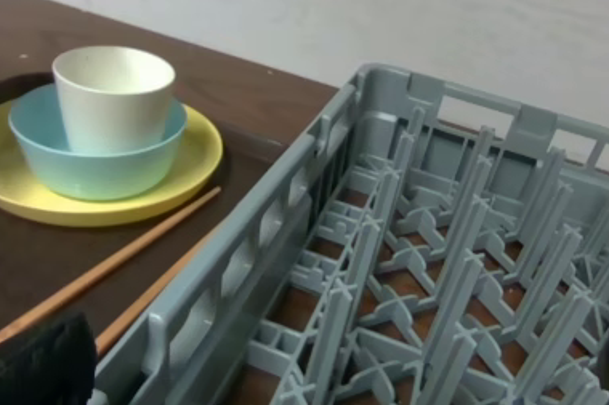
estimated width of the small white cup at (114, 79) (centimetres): 7
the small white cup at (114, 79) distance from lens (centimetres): 37
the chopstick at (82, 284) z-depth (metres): 0.30
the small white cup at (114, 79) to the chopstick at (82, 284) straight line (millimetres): 148
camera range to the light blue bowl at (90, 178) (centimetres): 34
